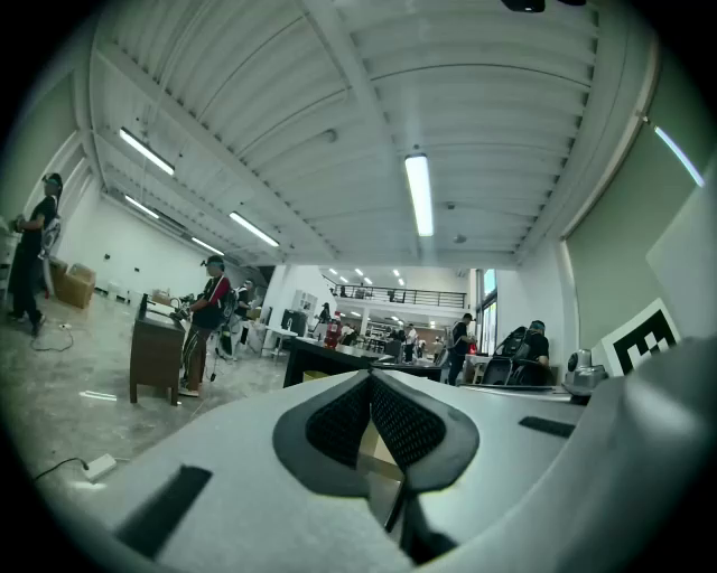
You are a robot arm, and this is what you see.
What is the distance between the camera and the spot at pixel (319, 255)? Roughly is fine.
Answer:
Approximately 412 centimeters.
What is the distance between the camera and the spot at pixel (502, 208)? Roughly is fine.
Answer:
Approximately 171 centimeters.
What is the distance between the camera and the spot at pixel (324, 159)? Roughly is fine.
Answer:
Approximately 165 centimeters.
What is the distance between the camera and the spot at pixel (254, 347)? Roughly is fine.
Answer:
Approximately 362 centimeters.
